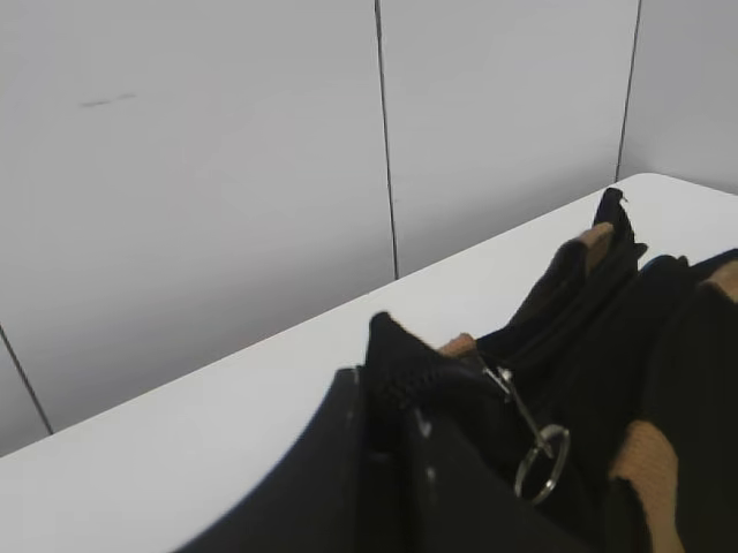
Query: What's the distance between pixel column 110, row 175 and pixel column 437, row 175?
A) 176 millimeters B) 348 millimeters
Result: B) 348 millimeters
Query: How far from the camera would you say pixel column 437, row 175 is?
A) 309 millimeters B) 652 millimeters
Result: B) 652 millimeters
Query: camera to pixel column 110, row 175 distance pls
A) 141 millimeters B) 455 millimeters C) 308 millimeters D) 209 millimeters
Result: B) 455 millimeters
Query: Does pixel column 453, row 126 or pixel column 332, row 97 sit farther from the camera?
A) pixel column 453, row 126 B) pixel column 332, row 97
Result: A) pixel column 453, row 126
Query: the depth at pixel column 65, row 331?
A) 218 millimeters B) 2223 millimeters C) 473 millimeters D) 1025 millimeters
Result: C) 473 millimeters
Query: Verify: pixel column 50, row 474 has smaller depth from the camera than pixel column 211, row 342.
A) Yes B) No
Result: A) Yes
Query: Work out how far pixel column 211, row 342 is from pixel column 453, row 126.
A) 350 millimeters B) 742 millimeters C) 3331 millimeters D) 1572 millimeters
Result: A) 350 millimeters
